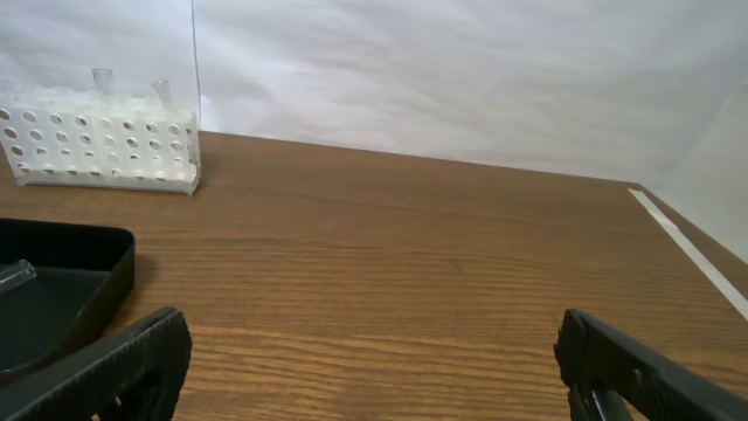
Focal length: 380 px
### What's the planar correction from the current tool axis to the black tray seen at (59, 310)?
Left 243 millimeters / down 129 millimeters

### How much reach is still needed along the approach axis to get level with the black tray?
143 millimeters

